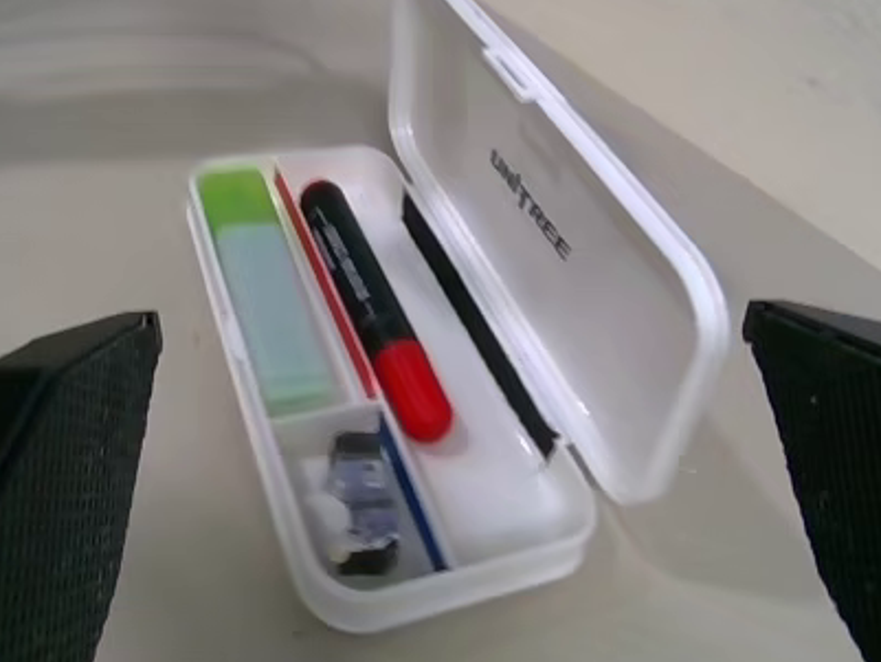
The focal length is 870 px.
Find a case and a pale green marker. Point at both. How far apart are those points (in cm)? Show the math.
Case: pixel (561, 269), depth ≈ 26.1 cm
Pale green marker: pixel (293, 372), depth ≈ 27.1 cm
Gap in the image plane ≈ 8.8 cm
Depth gap = 27.1 - 26.1 = 1.0 cm
Distance = sqrt(gap in the image plane^2 + depth gap^2) = sqrt(8.8^2 + 1.0^2) = 8.9 cm
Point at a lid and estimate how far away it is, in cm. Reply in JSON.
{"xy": [521, 159], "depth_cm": 27.2}
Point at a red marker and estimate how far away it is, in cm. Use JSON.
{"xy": [405, 372], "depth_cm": 26.7}
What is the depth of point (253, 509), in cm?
23.8
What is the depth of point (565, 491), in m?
0.247
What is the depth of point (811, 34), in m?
0.545
